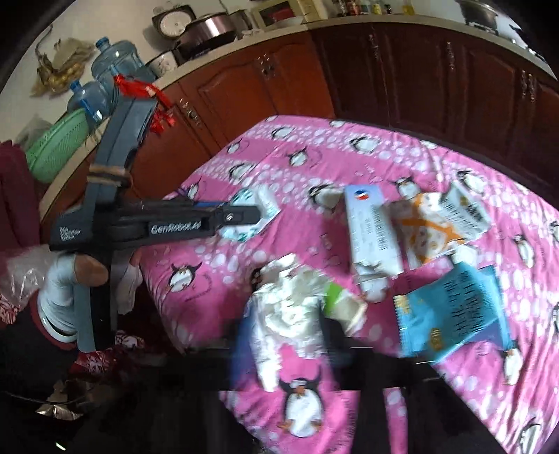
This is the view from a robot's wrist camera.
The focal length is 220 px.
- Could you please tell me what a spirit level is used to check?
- Whether a surface is level or plumb
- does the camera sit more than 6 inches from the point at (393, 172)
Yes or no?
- Yes
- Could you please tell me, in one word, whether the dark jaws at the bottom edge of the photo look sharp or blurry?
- Blurry
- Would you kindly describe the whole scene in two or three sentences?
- Several wrappers or packets, some of them crumpled, lie on a pink patterned tablecloth in a kitchen. A gloved hand on the left holds a black gripper device, and the dark jaws of another gripper appear at the bottom edge. Behind the table are dark reddish-brown cabinets and a counter with jugs and cookware.
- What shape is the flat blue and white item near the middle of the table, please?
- It is a long rectangle.
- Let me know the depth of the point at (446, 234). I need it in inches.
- Roughly 6 inches
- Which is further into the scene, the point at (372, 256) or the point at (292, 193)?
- The point at (292, 193)
